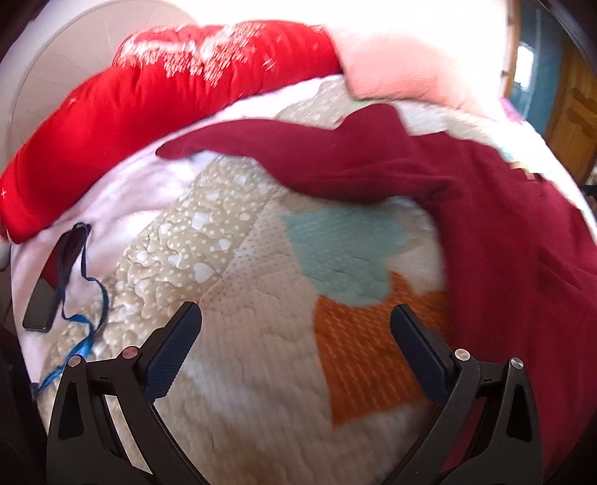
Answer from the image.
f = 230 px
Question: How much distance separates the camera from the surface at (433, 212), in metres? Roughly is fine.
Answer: 0.17

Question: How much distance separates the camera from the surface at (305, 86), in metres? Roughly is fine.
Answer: 0.45

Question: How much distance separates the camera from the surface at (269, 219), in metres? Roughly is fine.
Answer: 0.18

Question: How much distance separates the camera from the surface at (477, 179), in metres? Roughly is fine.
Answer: 0.18

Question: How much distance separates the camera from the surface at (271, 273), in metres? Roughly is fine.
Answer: 0.15

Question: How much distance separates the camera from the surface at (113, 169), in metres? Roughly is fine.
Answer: 0.28

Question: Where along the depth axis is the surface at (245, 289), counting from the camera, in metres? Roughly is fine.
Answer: 0.14

